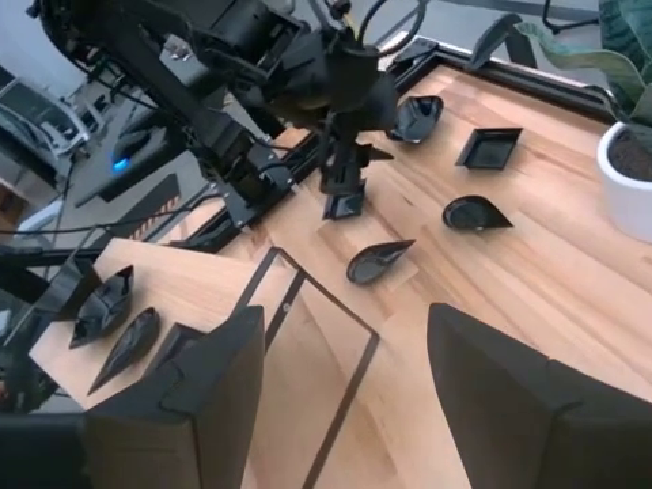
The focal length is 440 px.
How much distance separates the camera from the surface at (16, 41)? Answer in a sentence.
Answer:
The depth is 429.7 cm.
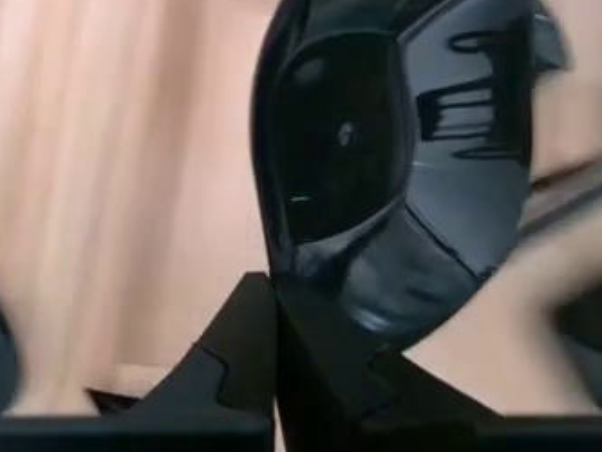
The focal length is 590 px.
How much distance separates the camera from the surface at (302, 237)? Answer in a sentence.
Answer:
The depth is 11.1 cm.
